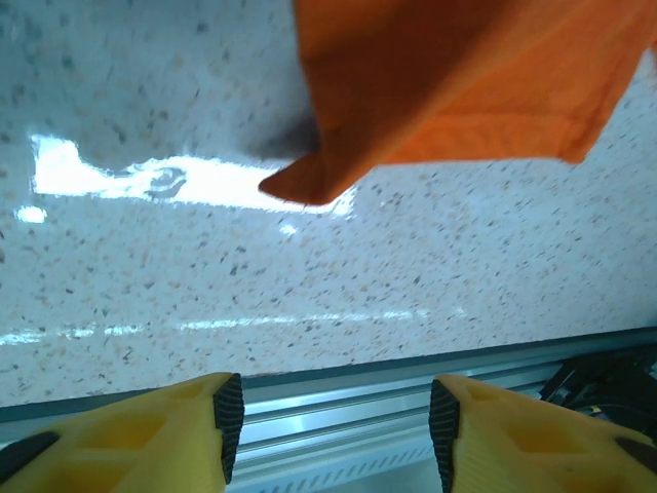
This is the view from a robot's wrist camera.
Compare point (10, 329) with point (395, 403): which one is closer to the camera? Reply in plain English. It looks like point (10, 329) is nearer.
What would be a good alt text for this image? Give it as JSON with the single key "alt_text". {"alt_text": "Orange fabric on a glossy speckled surface, seen from above between two yellow gripper fingers"}
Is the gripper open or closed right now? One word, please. Open
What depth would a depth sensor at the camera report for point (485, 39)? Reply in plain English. Somewhere near 120 mm.
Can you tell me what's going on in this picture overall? A gripper with two yellow, dark-tipped fingers looks toward a pale speckled surface that catches bright reflections. A piece of orange fabric lies in the upper right, with one corner folded forward. Along the bottom there is a light-coloured ridged metal or plastic edge, with something black at the right.
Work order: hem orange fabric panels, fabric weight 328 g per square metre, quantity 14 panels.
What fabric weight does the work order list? 328 g per square metre
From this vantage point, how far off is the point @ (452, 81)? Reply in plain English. The camera is 119 mm from the point @ (452, 81).
